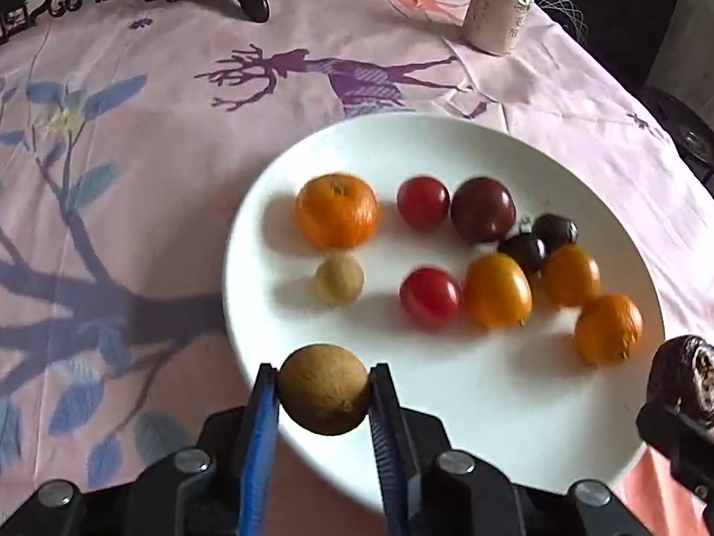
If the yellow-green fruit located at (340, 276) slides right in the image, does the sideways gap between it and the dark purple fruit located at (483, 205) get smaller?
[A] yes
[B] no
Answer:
[A]
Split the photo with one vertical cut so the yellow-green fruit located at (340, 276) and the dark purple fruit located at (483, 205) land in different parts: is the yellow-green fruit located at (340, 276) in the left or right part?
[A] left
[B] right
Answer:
[A]
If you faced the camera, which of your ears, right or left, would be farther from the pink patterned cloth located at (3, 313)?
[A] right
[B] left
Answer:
[B]
